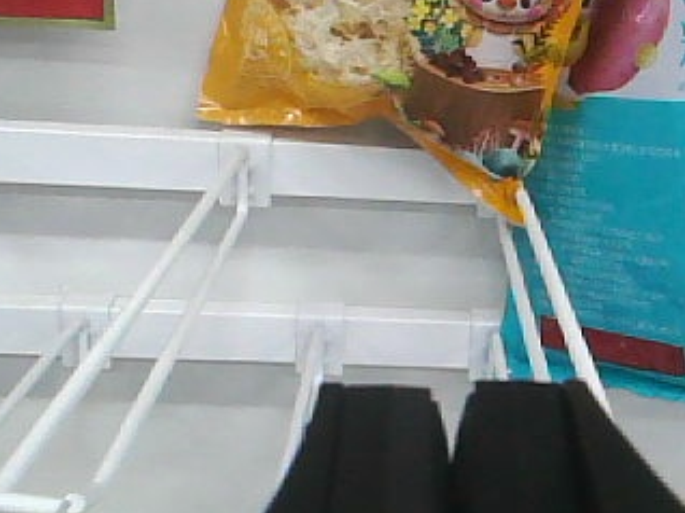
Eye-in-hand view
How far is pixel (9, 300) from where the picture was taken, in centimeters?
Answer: The depth is 59.0 centimeters.
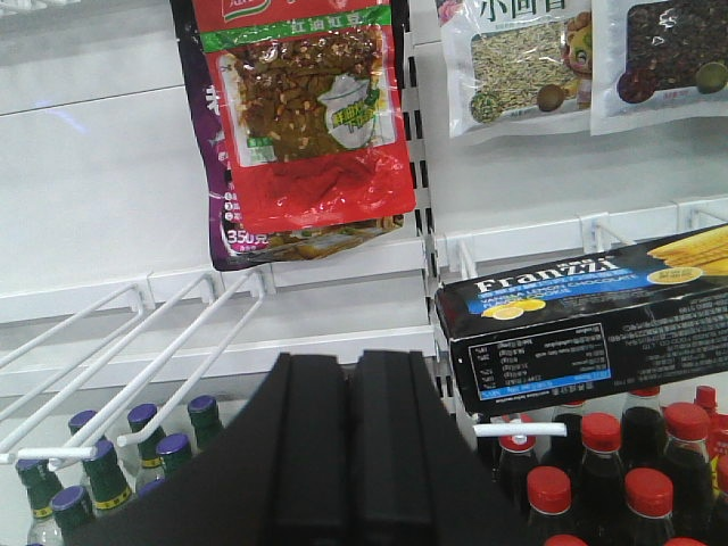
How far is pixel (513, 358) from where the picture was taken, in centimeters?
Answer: The depth is 23.0 centimeters.
